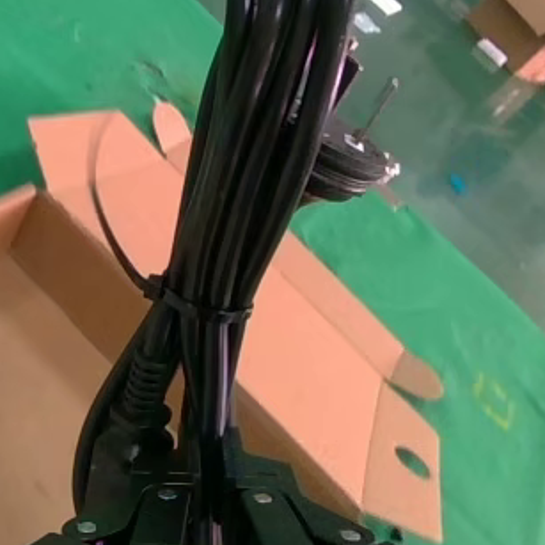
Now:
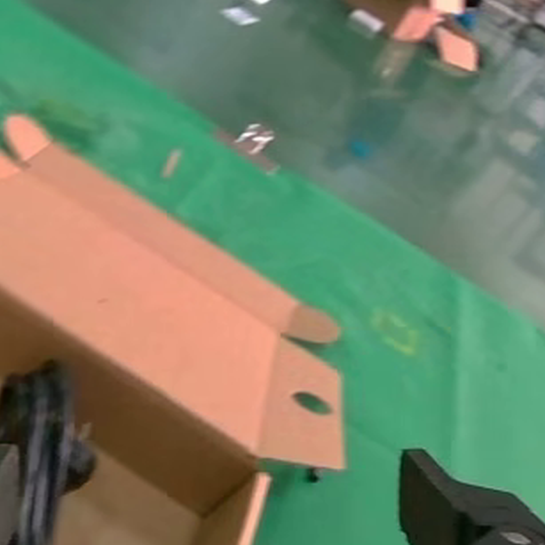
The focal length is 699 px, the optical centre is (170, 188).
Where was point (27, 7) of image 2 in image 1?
out of view
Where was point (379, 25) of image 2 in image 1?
[503, 59]
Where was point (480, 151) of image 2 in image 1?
out of view
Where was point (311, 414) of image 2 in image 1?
[411, 474]
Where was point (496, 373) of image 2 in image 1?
out of view
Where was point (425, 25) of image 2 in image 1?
out of view
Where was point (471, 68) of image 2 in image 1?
out of view
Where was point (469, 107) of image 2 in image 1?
out of view
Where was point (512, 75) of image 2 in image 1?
out of view
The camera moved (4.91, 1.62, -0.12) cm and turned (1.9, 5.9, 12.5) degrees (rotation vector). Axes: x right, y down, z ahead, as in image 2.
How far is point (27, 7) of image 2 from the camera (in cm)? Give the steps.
Match in image 1: out of view, so can't triangulate
Depth by eye ≈ 74.8 cm
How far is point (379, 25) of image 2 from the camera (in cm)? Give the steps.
Match in image 1: (503, 59)
Lens distortion: small
With the camera's turn undone = (503, 59) rotated by (-1.9, -5.9, -12.5) degrees = (386, 29)
Shift in x = 386 - 379 = 7 px, too small to triangulate
Depth by eye ≈ 402.4 cm
